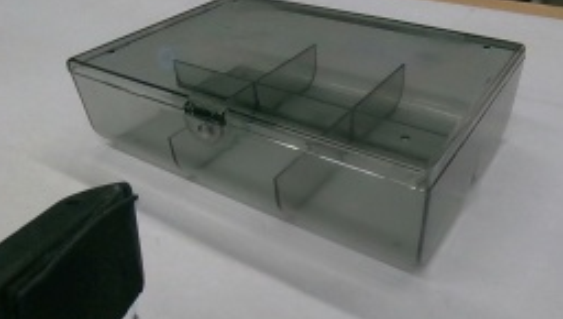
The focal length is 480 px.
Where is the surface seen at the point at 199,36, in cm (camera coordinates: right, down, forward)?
(-4.4, -6.7, 27.0)

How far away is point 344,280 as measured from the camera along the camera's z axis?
0.572ft

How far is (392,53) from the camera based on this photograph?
0.252 m

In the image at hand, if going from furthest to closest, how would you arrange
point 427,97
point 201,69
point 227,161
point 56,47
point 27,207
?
point 56,47 → point 201,69 → point 427,97 → point 27,207 → point 227,161

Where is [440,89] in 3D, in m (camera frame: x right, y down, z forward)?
(0.083, -0.037, 0.243)

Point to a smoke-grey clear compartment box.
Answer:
(306, 119)

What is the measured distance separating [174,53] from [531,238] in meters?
0.200

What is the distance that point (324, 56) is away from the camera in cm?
27.6

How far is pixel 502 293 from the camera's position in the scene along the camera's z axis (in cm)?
16.3

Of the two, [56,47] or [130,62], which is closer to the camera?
[130,62]

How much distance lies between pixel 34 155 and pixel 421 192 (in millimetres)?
207

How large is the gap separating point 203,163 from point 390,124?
0.335ft

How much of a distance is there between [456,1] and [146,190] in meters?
0.378

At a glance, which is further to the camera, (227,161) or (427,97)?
(427,97)

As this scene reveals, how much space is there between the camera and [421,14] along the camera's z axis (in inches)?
15.79

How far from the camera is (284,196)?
0.190 metres

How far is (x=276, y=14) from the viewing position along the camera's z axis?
0.282 m

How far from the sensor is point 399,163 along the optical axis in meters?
0.151
